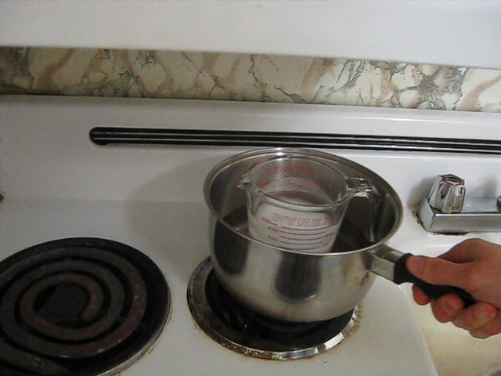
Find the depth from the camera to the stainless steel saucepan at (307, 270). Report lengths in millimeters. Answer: Close to 709 mm.
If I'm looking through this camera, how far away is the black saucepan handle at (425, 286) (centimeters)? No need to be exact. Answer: The camera is 73 cm from the black saucepan handle at (425, 286).
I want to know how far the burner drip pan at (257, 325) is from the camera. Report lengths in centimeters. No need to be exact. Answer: Around 79 cm.
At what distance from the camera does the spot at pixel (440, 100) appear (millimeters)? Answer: Close to 965 mm.
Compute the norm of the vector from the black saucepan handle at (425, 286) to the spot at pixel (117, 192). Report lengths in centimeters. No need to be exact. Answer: About 42 cm, straight-line.
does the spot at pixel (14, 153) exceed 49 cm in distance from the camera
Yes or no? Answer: yes
